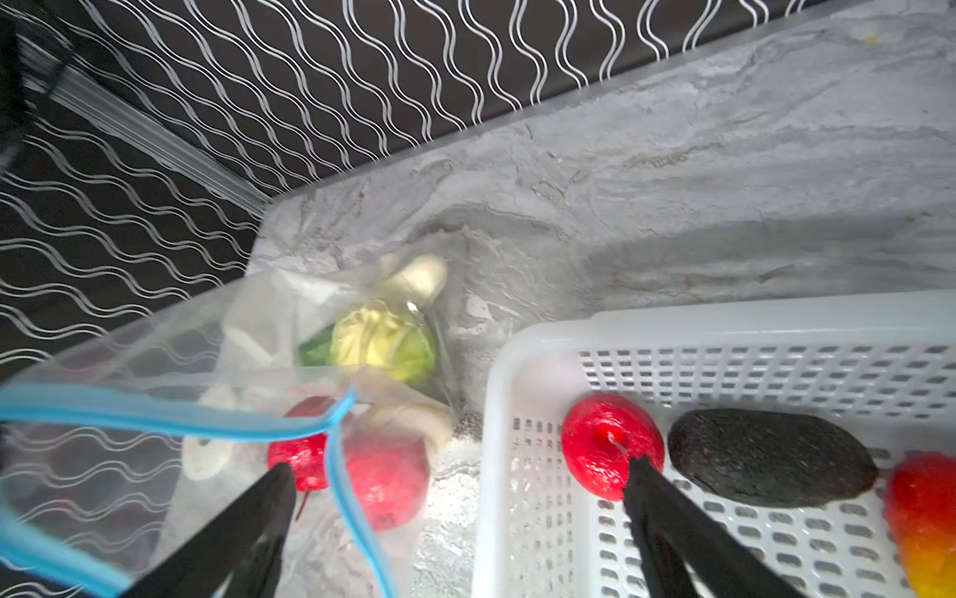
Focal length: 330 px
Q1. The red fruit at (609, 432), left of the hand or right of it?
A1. Right

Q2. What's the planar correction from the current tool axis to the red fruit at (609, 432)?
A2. 3.7 inches right, 3.1 inches down

